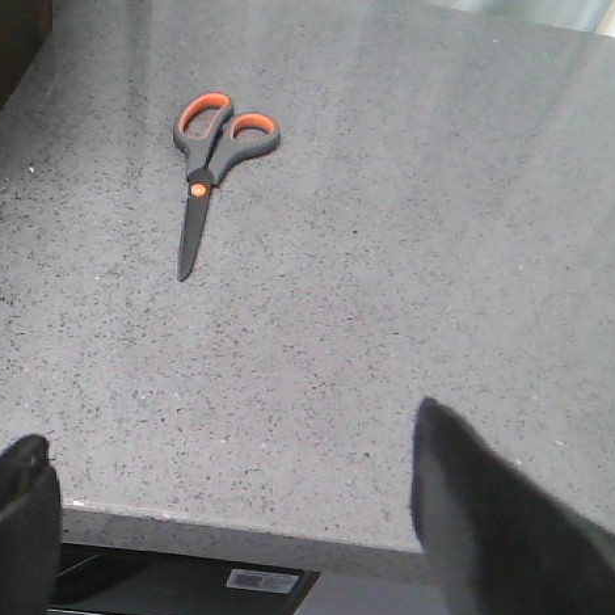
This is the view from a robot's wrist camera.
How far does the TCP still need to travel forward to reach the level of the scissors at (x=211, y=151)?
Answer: I'd say 378 millimeters.
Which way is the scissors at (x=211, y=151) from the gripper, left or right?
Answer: Left!
